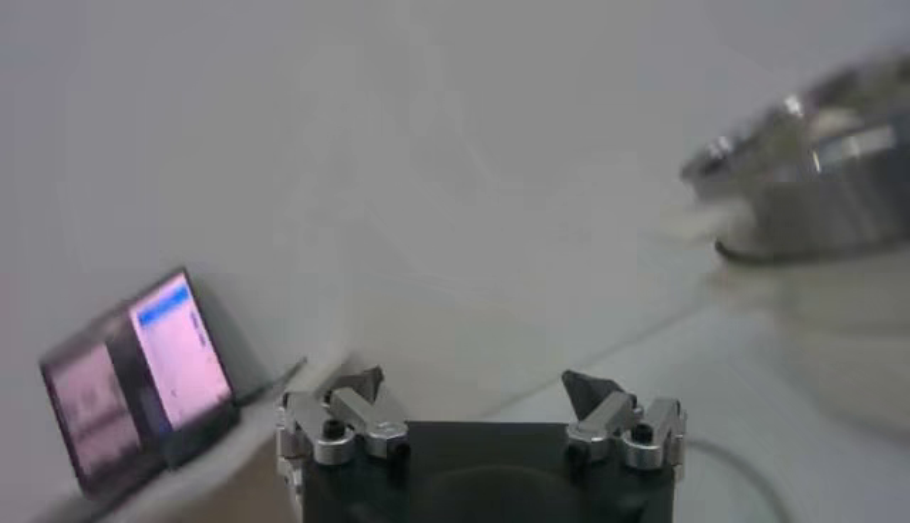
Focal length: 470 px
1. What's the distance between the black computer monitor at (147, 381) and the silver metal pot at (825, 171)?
91.9 centimeters.
